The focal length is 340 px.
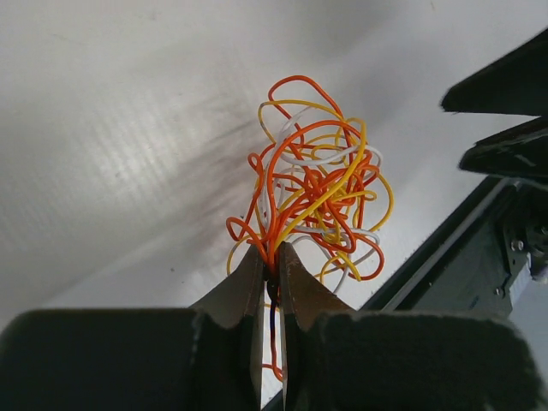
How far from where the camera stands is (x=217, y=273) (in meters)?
0.171

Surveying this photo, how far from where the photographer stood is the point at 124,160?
14.2 cm

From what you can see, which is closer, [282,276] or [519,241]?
[282,276]

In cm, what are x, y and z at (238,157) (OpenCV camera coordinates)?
(-2.0, -2.7, 17.3)

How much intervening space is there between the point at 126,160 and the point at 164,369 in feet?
0.425

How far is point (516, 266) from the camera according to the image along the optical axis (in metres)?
0.375

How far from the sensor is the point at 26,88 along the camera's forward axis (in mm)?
121

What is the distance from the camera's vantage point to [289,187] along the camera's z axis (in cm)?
17.4

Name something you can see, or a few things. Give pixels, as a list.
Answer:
- cables (312, 188)

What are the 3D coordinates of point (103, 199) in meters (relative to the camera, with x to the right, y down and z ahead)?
(-0.072, -0.005, 0.139)

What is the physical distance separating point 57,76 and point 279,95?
0.341 ft

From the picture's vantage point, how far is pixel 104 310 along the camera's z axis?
0.034 m

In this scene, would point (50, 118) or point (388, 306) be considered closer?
point (50, 118)

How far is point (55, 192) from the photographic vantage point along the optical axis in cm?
12.9

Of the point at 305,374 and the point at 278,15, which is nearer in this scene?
the point at 305,374

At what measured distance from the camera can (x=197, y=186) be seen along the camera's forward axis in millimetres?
162
